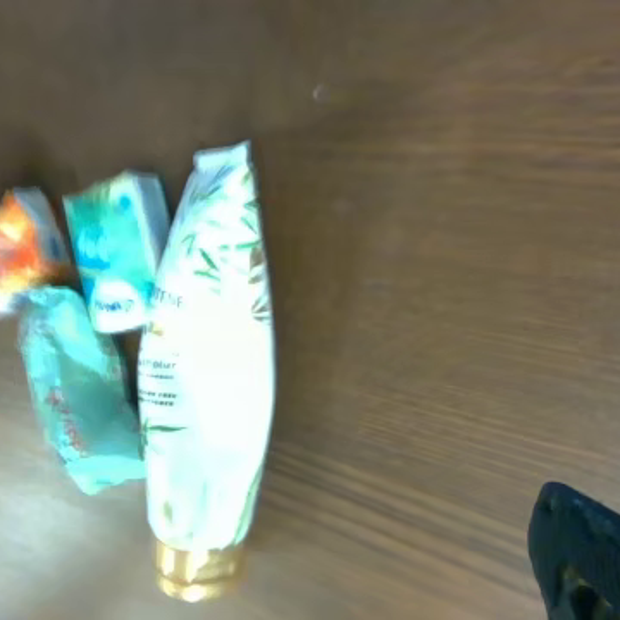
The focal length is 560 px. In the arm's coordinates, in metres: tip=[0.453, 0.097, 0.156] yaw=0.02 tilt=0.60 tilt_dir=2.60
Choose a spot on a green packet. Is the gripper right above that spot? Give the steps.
Green packet: at (69, 355)
Where the gripper would land: (440, 350)
Error right in the image ≈ -0.183 m
Error up in the image ≈ -0.016 m
Image right, in the arm's axes = (cos(yaw), sin(yaw)) = (cos(0.02), sin(0.02)) = (1.000, 0.020)
Image up, in the arm's axes = (-sin(yaw), cos(yaw)) = (-0.020, 1.000)
Move = error right × image right + error up × image up = -0.183 × (1.000, 0.020) + (-0.016) × (-0.020, 1.000) = (-0.183, -0.020) m
New position = tip + move = (0.453, 0.097) + (-0.183, -0.020) = (0.270, 0.077) m
Distance to move = √((-0.183)² + (-0.020)²) = 0.184 m
Lined up (within 0.02 m)? 0.184 ≥ 0.02, so no
